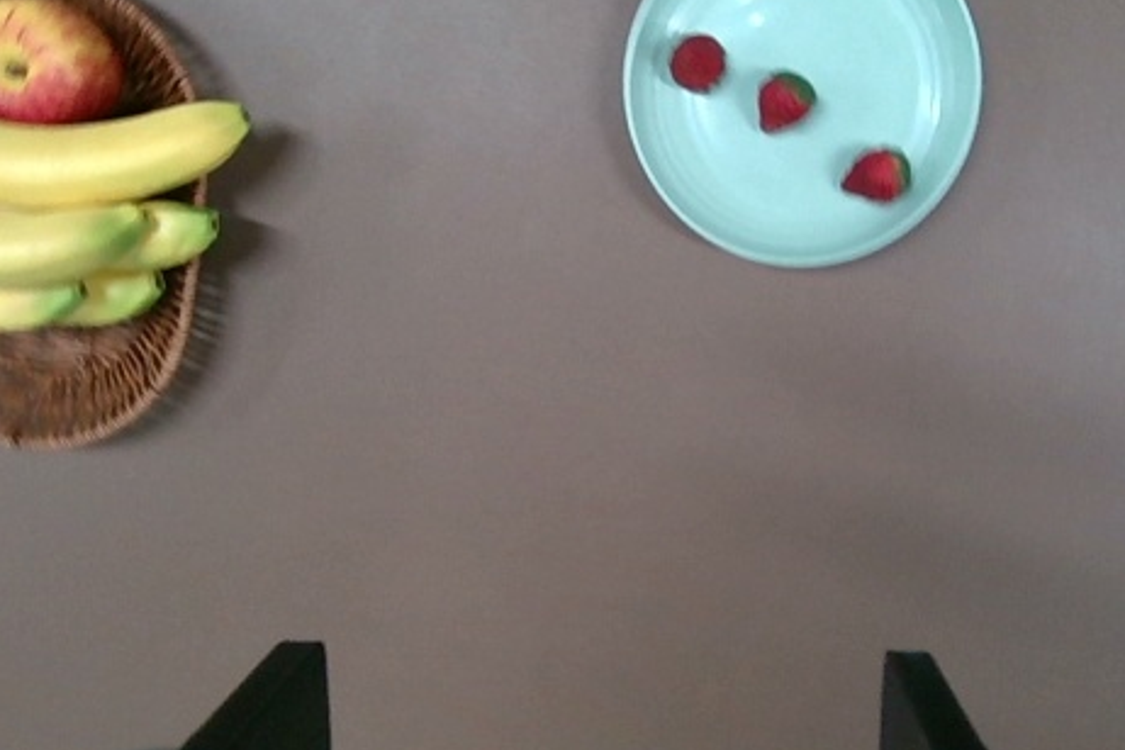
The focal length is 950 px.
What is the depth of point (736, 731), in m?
0.62
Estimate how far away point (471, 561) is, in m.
0.60
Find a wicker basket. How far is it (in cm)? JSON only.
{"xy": [59, 385], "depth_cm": 57.1}
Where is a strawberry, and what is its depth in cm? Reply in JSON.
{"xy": [882, 174], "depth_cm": 52.3}
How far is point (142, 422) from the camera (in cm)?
58.8
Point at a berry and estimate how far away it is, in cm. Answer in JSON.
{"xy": [697, 64], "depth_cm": 51.9}
